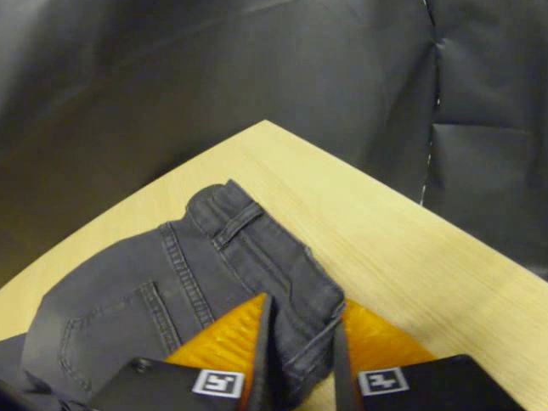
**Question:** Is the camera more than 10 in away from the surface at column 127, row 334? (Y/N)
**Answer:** N

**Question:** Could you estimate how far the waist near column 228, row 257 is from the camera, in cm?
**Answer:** Around 18.7 cm.

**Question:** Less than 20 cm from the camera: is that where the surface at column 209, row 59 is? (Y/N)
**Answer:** N

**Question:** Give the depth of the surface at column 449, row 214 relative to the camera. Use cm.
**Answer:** The depth is 68.6 cm.

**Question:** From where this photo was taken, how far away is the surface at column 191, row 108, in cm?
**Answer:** About 36.0 cm.

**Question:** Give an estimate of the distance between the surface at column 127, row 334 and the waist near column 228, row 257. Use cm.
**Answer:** Roughly 10.3 cm.

